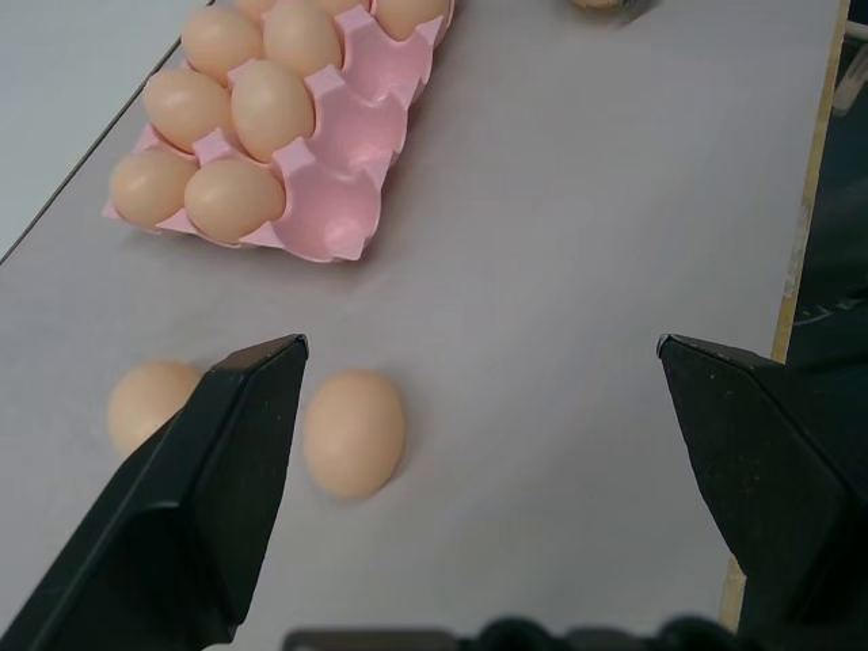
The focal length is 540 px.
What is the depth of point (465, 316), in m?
0.234
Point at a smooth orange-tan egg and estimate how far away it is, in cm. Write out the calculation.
Position in the image: (149, 182)
Edges: (134, 223), (162, 151)
Size in the image = √((162 - 134)² + (223 - 151)²) = 77 px
Real size ≈ 3.7 cm
Depth = focal length × real size / size in the image = 540 × 3.7 / 77 = 25.9 cm
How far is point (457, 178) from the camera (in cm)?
26.9
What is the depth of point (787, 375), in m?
0.075
